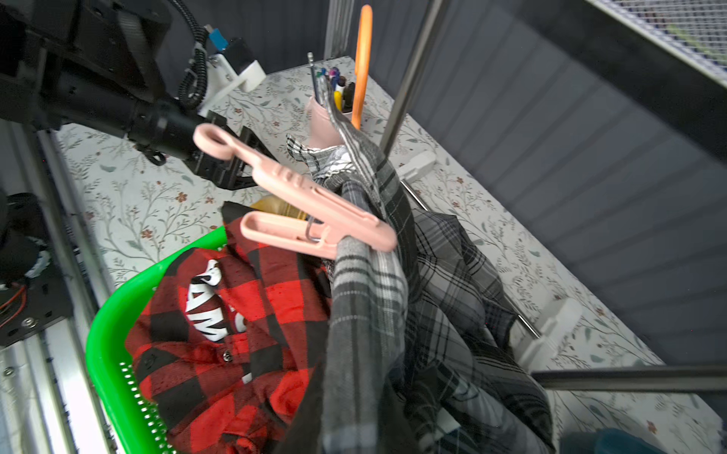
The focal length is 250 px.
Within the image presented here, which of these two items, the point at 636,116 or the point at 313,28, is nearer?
the point at 636,116

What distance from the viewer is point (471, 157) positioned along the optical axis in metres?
0.62

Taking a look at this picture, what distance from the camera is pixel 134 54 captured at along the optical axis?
7.88 inches

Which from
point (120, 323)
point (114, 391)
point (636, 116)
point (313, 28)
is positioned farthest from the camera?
point (313, 28)

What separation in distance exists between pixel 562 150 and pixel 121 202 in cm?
78.7

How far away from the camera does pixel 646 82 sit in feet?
1.19

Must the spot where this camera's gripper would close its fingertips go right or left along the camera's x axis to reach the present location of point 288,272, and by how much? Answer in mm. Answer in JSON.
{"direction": "left", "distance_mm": 64}

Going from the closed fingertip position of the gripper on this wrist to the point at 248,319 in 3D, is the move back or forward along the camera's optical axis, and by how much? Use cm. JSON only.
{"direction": "forward", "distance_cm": 16.6}

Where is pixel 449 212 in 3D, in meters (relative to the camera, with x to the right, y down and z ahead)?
(0.212, -0.023, 0.555)

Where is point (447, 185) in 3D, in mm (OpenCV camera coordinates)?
(223, -83, 594)

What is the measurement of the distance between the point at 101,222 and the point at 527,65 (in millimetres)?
767

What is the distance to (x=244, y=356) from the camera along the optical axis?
10.27 inches

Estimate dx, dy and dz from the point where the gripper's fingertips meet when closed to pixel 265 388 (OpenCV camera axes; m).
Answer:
(-0.080, 0.091, 0.138)

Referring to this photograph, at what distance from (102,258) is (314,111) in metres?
0.41

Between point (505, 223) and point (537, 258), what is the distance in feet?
0.30

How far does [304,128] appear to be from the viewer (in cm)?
59.4

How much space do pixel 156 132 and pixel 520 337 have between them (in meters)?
0.59

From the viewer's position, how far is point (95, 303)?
35.4 centimetres

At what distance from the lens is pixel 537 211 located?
0.56 meters

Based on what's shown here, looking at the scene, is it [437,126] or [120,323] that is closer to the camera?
[120,323]

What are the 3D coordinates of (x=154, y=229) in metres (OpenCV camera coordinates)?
(-0.325, 0.010, 0.419)

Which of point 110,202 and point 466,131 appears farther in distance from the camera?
point 466,131

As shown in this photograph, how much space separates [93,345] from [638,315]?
847 mm

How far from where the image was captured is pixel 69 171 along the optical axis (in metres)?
0.44

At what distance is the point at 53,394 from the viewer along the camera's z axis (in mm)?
301

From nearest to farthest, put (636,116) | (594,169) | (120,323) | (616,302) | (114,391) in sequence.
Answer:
1. (114,391)
2. (120,323)
3. (636,116)
4. (594,169)
5. (616,302)

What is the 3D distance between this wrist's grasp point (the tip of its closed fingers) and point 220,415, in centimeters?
22.5
